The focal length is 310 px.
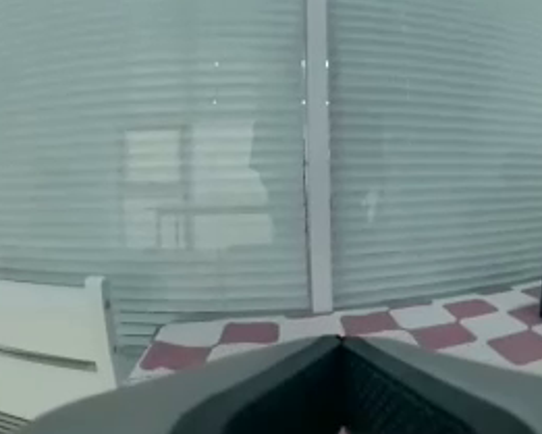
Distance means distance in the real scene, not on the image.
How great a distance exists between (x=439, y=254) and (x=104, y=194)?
56.2 centimetres

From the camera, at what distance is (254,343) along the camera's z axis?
0.391 meters

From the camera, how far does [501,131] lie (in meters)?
0.455

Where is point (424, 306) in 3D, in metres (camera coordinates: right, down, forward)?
(0.226, 0.141, 0.431)

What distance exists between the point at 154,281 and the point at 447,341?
17.07 inches

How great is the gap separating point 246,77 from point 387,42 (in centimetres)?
23.7

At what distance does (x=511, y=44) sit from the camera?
16.62 inches

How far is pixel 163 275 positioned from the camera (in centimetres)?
50.3

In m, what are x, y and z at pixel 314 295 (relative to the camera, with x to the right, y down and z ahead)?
(0.066, 0.126, 0.489)

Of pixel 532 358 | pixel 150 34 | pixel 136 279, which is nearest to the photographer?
pixel 532 358

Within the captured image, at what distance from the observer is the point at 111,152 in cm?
47.0

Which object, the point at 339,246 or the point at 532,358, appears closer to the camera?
the point at 532,358

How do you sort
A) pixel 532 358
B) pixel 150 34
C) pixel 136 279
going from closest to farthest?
1. pixel 532 358
2. pixel 150 34
3. pixel 136 279

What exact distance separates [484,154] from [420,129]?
13.9cm

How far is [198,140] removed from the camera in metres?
0.465

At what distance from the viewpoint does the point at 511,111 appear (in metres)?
0.447

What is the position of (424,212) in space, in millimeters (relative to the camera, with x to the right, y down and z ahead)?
(257, -3, 485)

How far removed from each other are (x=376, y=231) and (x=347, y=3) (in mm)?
382

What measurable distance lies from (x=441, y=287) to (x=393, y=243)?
130 millimetres

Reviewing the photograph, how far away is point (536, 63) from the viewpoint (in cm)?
42.6

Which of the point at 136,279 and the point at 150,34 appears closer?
the point at 150,34

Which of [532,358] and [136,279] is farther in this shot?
[136,279]

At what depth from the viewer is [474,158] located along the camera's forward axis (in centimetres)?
46.6
